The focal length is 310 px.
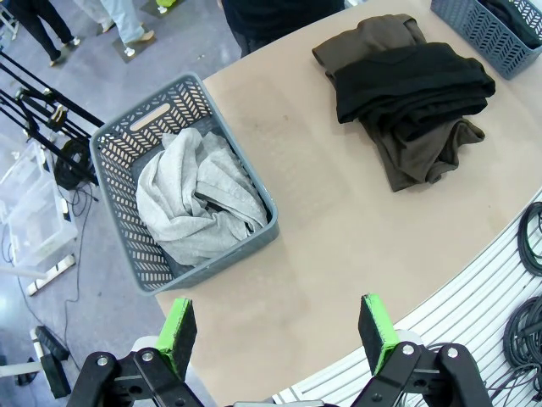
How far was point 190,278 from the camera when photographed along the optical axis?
16.72 inches

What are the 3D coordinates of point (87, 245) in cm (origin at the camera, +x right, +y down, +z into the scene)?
(-106.5, 23.2, 155.6)

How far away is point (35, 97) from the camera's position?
889mm

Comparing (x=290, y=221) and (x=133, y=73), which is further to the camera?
(x=133, y=73)

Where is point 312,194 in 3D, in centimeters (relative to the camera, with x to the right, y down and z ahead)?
(7.3, -1.9, 51.9)

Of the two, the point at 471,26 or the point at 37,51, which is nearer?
the point at 471,26

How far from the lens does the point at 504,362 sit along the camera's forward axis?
1.625ft

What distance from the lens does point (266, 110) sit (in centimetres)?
57.5

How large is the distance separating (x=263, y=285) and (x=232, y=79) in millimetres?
420

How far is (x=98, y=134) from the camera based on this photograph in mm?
470

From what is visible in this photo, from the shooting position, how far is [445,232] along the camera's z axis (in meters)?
0.47

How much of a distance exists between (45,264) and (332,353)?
6.334 ft

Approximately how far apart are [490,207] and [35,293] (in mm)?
2314

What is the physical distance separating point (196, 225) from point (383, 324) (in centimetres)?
36.4

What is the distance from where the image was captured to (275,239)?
1.670ft

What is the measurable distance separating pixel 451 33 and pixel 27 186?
249.0 cm

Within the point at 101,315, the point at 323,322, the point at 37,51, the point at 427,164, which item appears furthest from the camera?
the point at 37,51

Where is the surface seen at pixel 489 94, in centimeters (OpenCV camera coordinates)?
(38.0, -19.3, 41.0)

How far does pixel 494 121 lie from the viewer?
50.0 cm

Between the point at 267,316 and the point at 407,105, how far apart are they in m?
0.41

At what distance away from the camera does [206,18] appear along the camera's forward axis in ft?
6.12

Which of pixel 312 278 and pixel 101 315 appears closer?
pixel 312 278

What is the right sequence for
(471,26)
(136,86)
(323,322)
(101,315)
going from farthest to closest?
(136,86), (101,315), (471,26), (323,322)
